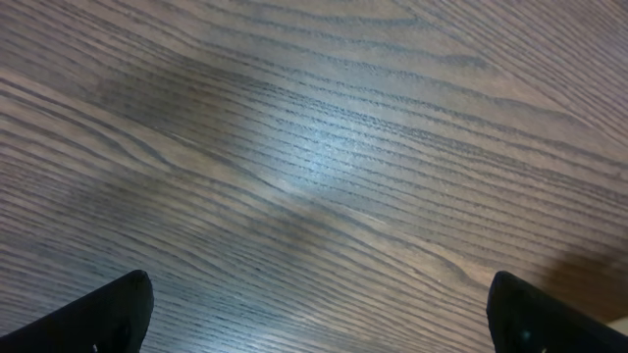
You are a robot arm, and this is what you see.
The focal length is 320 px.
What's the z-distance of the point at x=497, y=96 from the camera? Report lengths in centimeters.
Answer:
20.4 cm.
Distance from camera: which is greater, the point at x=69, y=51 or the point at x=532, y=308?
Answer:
The point at x=69, y=51.
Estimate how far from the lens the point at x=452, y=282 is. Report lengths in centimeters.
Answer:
21.0 cm.
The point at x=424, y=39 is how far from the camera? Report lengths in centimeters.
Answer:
19.1 cm.
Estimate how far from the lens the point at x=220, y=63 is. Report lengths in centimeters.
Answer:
17.0 cm.
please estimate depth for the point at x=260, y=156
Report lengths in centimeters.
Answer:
17.8 cm.
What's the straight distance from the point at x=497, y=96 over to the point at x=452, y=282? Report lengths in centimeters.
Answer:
12.5 cm.
